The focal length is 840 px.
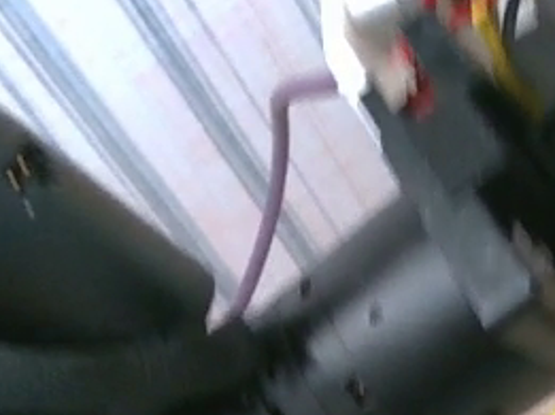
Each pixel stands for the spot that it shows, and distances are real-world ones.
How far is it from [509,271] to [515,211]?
0.067 feet

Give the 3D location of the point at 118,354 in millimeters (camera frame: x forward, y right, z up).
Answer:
(160, -30, -28)

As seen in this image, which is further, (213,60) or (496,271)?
(213,60)

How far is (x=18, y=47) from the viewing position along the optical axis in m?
0.587

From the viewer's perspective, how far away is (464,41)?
15.7cm

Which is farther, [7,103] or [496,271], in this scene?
[7,103]

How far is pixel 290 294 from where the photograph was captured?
0.616ft

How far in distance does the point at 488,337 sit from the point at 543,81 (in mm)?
51

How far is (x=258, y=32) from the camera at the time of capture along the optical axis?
25.80 inches

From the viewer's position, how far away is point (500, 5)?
0.592 ft

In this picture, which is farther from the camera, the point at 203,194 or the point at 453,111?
the point at 203,194

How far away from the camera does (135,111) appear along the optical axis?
2.063ft

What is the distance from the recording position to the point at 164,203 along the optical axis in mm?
654

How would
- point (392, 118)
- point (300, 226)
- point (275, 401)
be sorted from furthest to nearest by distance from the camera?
point (300, 226) > point (275, 401) > point (392, 118)

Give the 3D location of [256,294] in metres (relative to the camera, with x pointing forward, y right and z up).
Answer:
(0.706, -0.017, -0.074)

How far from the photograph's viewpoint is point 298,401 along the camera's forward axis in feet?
0.564

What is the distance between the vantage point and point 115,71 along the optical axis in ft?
2.026

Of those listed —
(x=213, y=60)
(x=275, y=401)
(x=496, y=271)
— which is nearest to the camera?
(x=496, y=271)

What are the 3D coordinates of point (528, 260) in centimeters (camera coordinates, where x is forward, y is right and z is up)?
(12.9, 4.0, -0.8)

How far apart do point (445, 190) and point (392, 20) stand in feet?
0.197

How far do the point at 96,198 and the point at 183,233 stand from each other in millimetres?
497

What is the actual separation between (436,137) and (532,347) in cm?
3.9

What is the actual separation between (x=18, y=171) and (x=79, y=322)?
3.0 centimetres
